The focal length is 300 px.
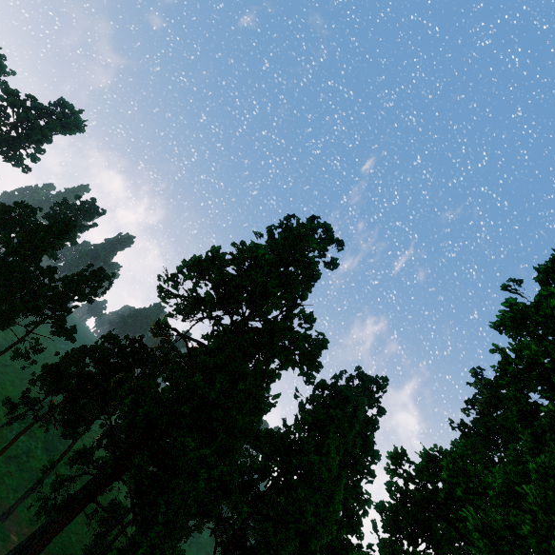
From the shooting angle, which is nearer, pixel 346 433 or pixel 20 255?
pixel 346 433

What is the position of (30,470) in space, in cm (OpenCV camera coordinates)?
(-4118, 3214, 5082)

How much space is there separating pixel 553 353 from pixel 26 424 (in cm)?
7784

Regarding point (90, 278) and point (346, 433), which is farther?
point (90, 278)

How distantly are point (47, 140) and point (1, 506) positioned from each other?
7755 centimetres

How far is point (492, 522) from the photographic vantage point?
23.2ft

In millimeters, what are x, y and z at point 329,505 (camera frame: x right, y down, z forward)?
(3272, 14402, 19977)

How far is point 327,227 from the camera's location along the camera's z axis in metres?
47.3

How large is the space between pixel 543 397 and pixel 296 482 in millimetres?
44862

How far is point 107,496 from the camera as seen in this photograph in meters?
63.9

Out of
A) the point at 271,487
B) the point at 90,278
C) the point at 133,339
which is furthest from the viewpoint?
the point at 90,278

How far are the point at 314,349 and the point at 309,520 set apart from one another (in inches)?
635

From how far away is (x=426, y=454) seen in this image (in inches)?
561

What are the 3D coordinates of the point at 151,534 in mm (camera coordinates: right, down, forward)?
(-6897, 14003, 16964)

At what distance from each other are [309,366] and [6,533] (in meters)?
42.4

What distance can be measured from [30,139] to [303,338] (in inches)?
3407

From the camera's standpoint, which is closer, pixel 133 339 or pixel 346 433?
pixel 346 433

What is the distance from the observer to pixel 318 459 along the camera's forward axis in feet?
67.9

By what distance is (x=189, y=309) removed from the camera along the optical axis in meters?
35.1

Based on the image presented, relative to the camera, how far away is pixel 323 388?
27.5 meters

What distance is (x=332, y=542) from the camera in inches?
1308

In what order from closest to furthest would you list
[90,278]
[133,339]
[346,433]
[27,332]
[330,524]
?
1. [330,524]
2. [346,433]
3. [133,339]
4. [27,332]
5. [90,278]

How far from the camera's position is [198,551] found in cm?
7663
